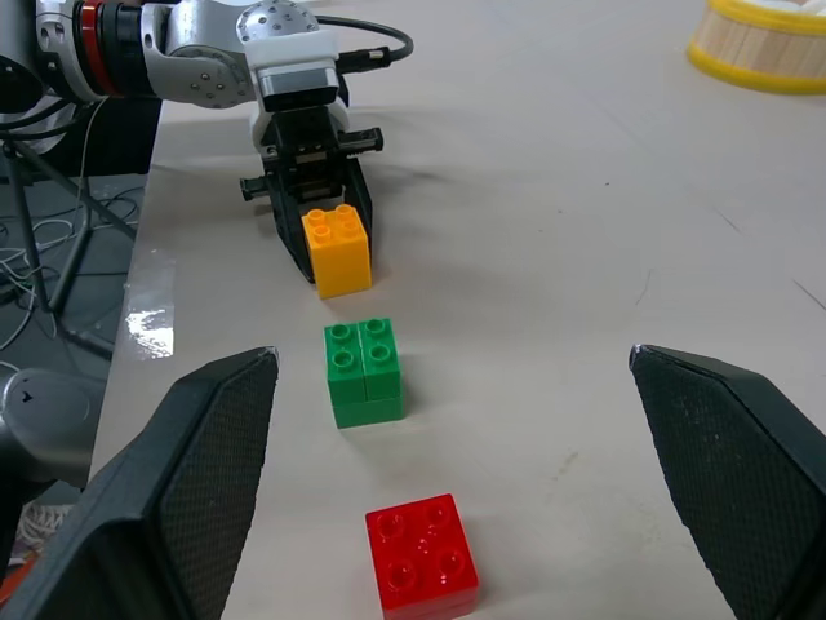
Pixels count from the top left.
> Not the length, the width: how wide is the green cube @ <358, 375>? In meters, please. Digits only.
0.030
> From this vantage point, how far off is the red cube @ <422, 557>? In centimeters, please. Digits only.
16.2
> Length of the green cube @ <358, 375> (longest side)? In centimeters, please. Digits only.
4.6
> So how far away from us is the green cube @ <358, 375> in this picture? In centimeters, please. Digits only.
21.2
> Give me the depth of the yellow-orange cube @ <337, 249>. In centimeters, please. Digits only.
27.2
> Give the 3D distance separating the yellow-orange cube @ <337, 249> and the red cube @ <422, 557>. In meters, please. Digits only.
0.161
